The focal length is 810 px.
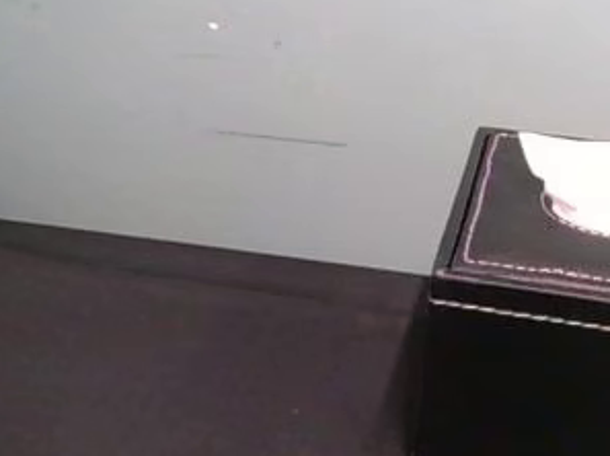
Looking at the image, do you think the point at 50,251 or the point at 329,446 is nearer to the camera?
the point at 329,446

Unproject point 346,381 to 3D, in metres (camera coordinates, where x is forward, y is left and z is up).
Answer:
(0.354, -0.018, -0.068)

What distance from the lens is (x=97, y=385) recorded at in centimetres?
35.3

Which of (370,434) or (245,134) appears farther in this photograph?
(245,134)

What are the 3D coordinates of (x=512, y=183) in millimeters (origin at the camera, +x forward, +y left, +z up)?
(310, -79, 17)

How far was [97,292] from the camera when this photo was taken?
0.416 m

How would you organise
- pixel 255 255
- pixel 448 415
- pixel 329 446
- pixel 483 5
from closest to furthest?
pixel 448 415
pixel 329 446
pixel 255 255
pixel 483 5

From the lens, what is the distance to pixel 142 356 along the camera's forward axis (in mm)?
370

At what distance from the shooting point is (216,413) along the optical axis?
1.101 feet

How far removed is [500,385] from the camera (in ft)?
0.872

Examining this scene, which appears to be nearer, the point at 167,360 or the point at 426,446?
the point at 426,446

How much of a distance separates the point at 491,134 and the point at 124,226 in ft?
1.689

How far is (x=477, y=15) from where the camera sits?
610 mm

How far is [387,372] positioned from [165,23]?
424 mm

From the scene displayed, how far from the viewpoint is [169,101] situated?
2.353 ft

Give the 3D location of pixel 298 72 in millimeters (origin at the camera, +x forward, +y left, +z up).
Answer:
(671, 4, 122)

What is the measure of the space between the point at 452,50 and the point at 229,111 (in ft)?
0.640

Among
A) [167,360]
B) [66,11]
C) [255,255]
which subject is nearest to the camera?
[167,360]

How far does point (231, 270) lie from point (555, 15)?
32.2cm

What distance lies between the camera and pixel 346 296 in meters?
0.411

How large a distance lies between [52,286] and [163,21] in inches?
12.88

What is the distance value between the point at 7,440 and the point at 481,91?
44.5 cm

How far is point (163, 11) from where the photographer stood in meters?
0.682
